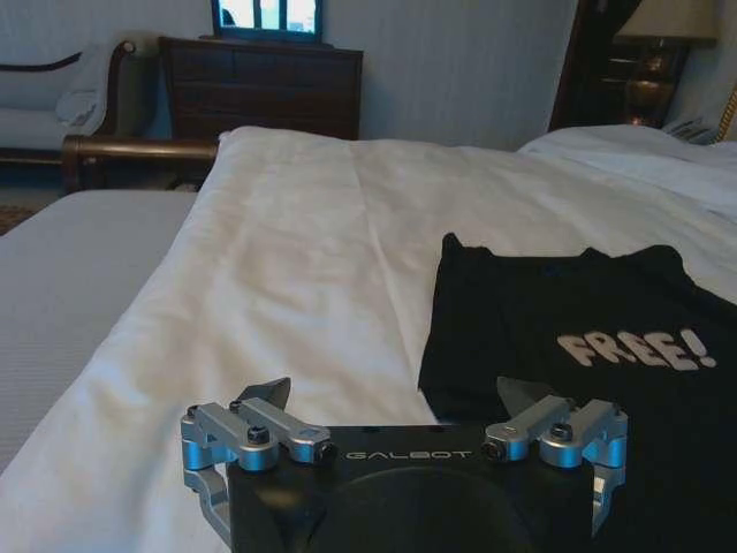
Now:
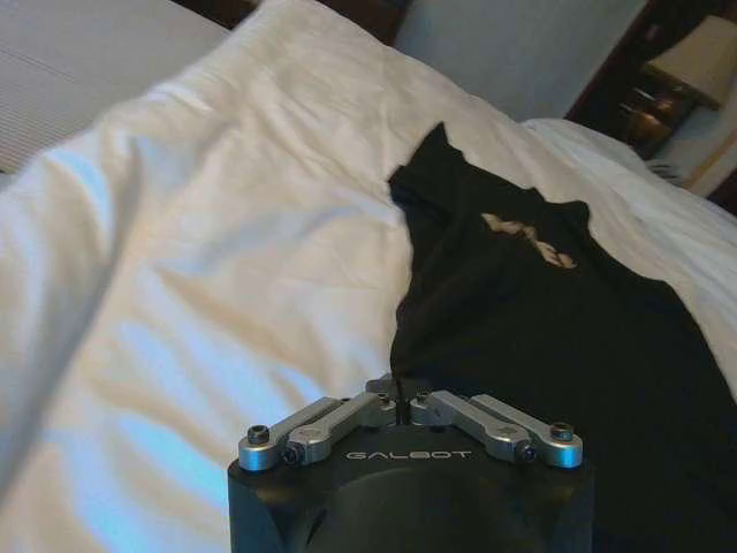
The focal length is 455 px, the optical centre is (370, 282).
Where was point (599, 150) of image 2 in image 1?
[620, 147]
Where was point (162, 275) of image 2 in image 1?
out of view
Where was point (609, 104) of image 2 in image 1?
[591, 85]
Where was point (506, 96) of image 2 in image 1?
[485, 121]
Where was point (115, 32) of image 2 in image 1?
[77, 257]
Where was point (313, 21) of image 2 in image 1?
[269, 154]
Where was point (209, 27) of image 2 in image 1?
[174, 198]
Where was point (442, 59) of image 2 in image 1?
[411, 114]
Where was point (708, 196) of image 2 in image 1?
out of view
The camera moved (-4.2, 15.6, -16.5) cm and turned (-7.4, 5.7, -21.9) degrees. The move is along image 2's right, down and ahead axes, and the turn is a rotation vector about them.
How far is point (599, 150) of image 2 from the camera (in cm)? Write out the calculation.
Same point in image 1: (620, 147)
Lens distortion: small
With the camera's turn undone = (620, 147) rotated by (7.4, -5.7, 21.9) degrees = (614, 186)
Parallax in y = 186 − 150 = 36 px
Pixels from centre = 186 − 282 = -96 px
Depth = (focal length × move down − pixels from centre × move ahead) ÷ parallax = (455 × 15.6 − (-96) × (-16.5)) ÷ 36 = (7098 − 1584) ÷ 36 = 5514 ÷ 36 = 153.2 cm
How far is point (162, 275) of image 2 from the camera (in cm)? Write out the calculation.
Same point in image 1: out of view, so can't triangulate
Depth by eye ≈ 32.4 cm
